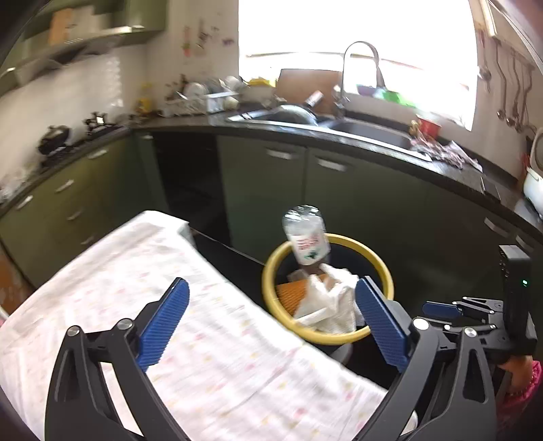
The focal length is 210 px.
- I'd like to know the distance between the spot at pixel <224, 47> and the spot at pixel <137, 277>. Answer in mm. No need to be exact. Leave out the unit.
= 1507
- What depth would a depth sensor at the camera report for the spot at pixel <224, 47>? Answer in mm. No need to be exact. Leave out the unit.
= 1031
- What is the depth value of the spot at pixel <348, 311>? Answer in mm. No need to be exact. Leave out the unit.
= 293
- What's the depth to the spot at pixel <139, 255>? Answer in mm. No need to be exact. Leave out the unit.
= 310
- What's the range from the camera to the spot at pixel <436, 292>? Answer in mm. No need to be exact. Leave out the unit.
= 599
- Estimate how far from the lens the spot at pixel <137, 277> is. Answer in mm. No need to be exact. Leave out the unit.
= 275
